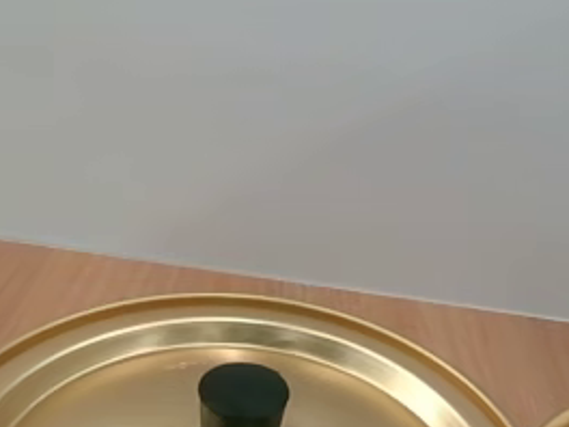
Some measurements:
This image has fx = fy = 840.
Find the depth of the surface at column 164, row 410.
(A) 58 mm
(B) 241 mm
(C) 93 mm
(D) 149 mm
(B) 241 mm
Find the depth of the surface at column 123, row 354.
(A) 405 mm
(B) 262 mm
(B) 262 mm
Find the depth of the surface at column 158, row 173.
(A) 221 mm
(B) 427 mm
(B) 427 mm
Find the depth of the surface at column 526, row 395.
(A) 377 mm
(B) 229 mm
(A) 377 mm
